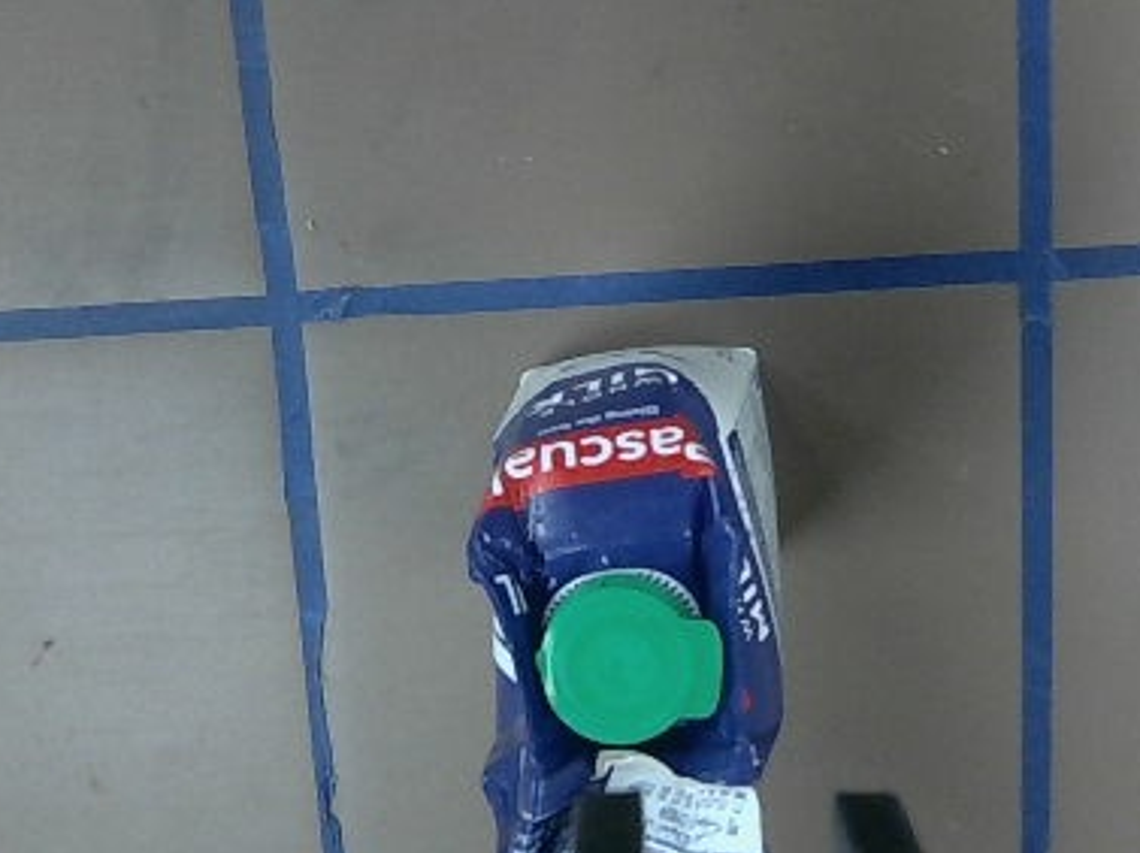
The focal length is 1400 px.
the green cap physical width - 0.034 metres.
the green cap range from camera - 0.265 metres.
